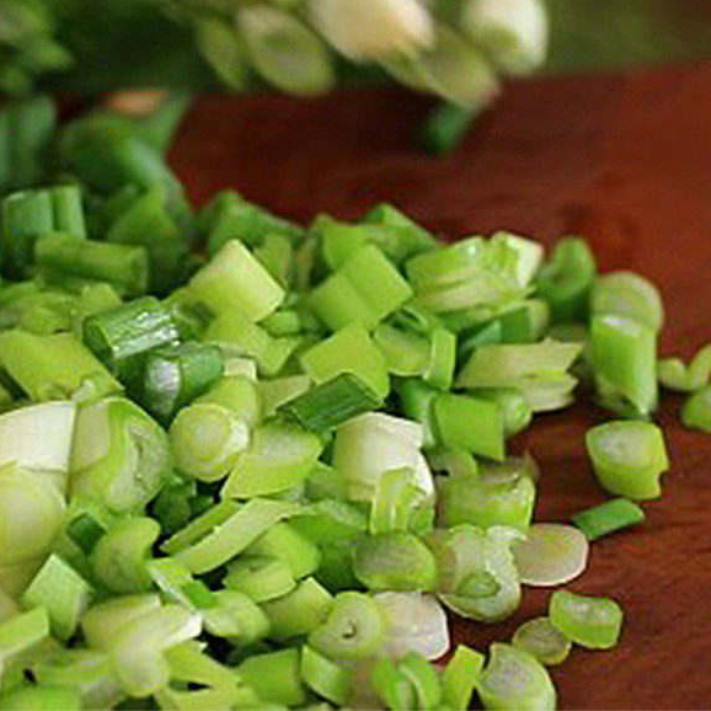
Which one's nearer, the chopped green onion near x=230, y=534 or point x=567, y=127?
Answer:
The chopped green onion near x=230, y=534, I think.
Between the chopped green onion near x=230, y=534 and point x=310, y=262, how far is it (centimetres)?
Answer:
Around 6 cm, point to point.
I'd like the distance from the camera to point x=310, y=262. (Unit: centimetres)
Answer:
Around 43 cm.
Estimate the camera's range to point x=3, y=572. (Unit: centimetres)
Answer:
Looks like 37 cm.
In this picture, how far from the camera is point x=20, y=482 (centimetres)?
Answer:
The depth is 37 cm.
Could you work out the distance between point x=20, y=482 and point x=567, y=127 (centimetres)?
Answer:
About 15 cm apart.
